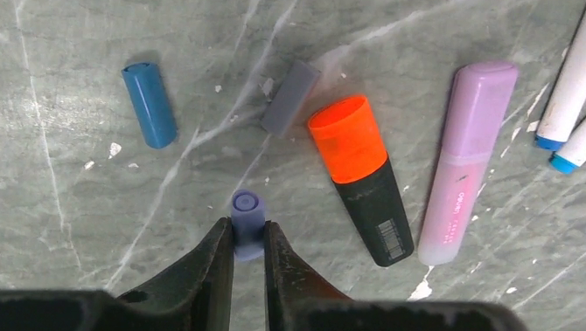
Does the table seen at (2,146) lie beyond 3 inches of the camera? yes
camera to the small lilac cap seen at (247,207) distance pls
No need to be exact. Roughly 5 inches.
how far away is pixel (358,212) from the camera in this shot
No need to be exact. I'd estimate 7 inches.
Is pixel (193,232) farther from the camera than pixel (250,2)? yes
Compared with pixel (102,192), is pixel (449,175) closer to the camera? no
